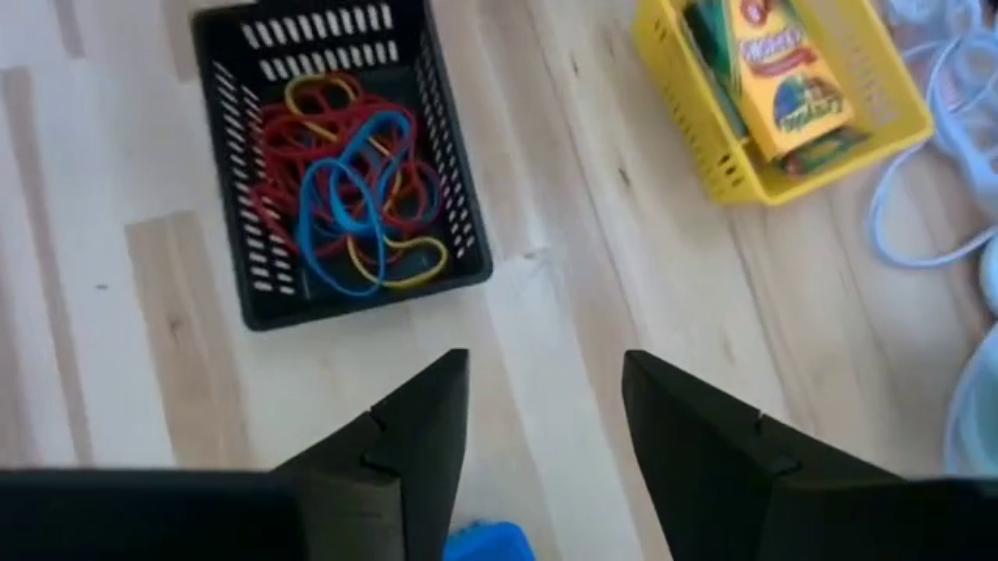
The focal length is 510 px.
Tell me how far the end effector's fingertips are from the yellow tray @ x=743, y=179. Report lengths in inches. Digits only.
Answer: 8.1
